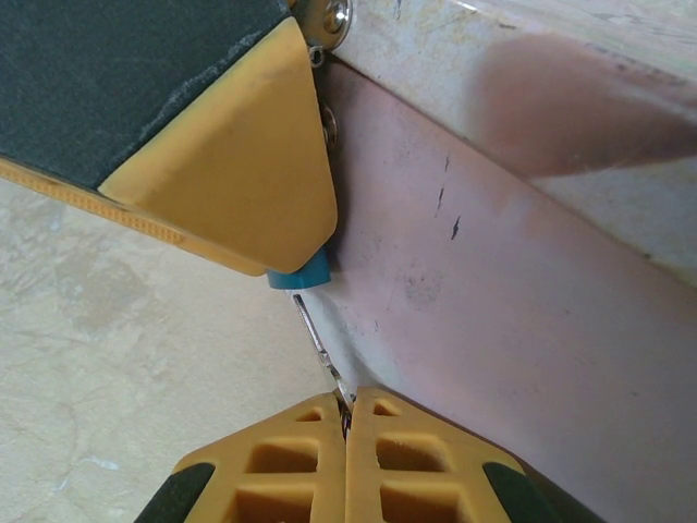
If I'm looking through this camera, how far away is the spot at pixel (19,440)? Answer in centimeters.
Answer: 19.9
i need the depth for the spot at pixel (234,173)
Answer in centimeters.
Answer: 6.5
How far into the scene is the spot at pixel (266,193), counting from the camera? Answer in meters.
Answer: 0.071
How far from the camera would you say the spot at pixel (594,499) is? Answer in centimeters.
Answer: 6.3
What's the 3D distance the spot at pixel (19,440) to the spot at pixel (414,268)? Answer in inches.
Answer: 8.7
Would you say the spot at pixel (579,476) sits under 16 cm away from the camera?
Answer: yes
